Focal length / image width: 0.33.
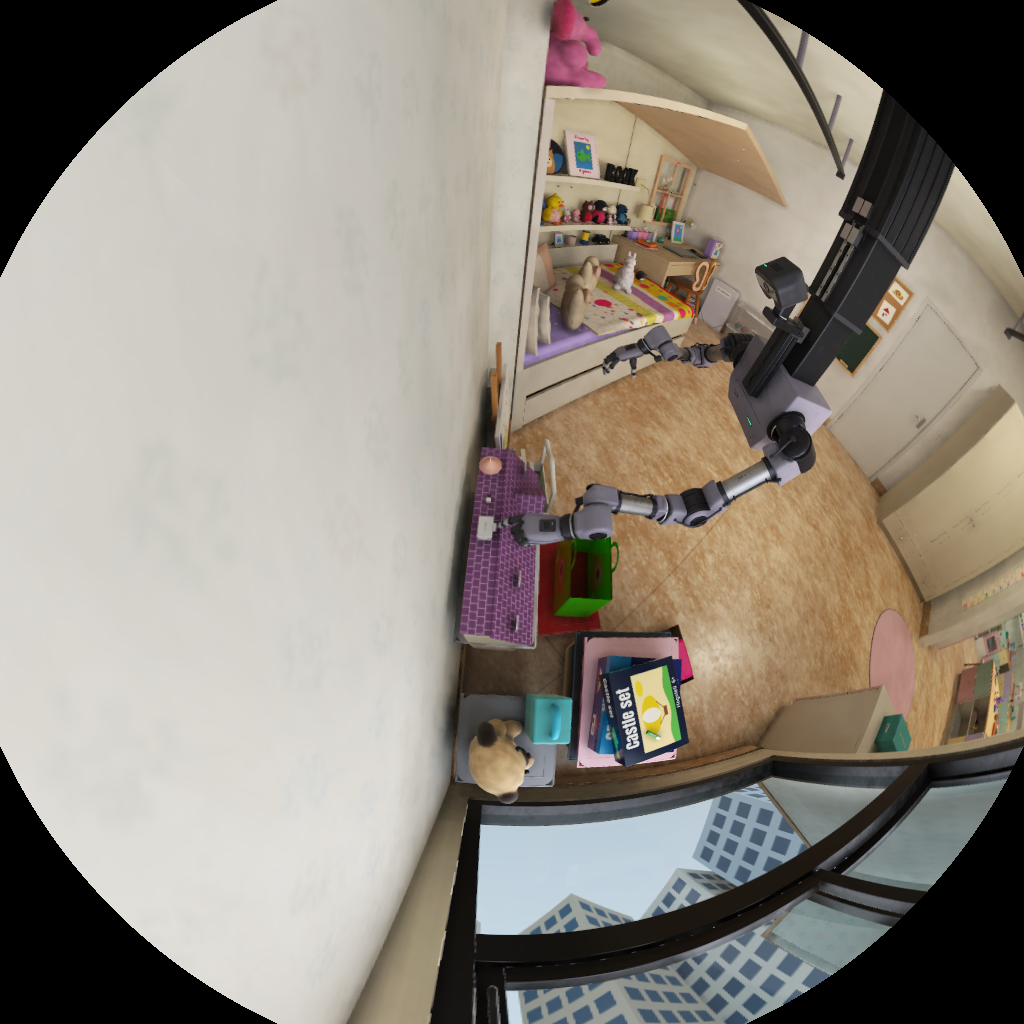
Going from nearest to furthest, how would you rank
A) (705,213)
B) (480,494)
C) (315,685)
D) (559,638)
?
1. (315,685)
2. (480,494)
3. (559,638)
4. (705,213)

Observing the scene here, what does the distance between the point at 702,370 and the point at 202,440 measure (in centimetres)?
350.6

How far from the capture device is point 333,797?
0.193m

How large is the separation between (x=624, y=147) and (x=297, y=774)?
373.9 centimetres

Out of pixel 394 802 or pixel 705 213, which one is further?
pixel 705 213

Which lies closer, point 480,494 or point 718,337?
point 480,494

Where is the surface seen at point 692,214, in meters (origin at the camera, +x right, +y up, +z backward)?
(2.089, 3.443, -2.444)

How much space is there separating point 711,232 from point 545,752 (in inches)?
186.79

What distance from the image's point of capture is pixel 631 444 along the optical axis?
2.140m

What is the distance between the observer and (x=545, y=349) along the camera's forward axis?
1.721 meters

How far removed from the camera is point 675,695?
0.846 meters

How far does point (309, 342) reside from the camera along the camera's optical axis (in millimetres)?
166

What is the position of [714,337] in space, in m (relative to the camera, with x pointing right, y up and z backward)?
(2.356, 2.030, -3.096)

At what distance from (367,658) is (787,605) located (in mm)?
2413

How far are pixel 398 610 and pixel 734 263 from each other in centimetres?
444.4

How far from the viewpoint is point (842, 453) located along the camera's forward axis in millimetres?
2461

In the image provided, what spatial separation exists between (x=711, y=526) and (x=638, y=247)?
2582 mm

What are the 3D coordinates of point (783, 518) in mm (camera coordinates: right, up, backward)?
(2024, -48, -1965)

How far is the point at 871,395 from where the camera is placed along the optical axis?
76.28 inches

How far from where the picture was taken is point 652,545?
5.903ft

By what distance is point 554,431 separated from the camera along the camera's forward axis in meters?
2.138

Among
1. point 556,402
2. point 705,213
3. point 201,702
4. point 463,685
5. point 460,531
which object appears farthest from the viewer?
point 705,213

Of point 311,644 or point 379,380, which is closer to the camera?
point 311,644
